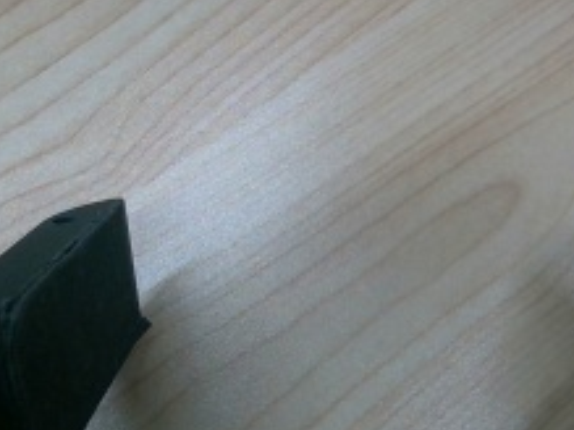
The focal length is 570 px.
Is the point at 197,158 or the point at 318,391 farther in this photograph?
the point at 197,158

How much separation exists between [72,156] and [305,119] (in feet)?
0.160

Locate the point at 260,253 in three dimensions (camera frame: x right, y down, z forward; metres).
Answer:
(-0.005, 0.007, 0.109)

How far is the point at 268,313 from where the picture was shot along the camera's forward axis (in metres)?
0.104

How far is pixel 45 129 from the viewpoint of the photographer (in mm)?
125

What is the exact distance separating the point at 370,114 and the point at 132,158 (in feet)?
0.166

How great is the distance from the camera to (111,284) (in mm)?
85

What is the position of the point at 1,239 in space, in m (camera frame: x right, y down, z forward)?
(-0.055, 0.005, 0.114)

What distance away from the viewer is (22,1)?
0.465ft

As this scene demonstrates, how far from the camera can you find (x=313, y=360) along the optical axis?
100 mm

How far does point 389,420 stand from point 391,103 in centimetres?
6.6

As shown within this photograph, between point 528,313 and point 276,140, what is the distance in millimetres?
61

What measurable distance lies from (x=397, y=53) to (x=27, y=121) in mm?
81

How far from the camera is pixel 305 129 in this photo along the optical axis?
122mm

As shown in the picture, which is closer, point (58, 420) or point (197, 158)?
point (58, 420)

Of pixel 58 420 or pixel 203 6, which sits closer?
pixel 58 420

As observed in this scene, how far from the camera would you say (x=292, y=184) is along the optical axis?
0.116 metres

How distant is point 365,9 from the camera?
0.136 m

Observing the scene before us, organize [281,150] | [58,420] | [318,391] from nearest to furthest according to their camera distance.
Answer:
[58,420]
[318,391]
[281,150]

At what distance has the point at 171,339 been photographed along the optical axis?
0.103 metres

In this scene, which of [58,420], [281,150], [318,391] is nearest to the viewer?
[58,420]

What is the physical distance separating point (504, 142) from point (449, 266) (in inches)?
1.23

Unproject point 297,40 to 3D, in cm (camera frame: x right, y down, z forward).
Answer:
(0.3, -3.9, 13.3)
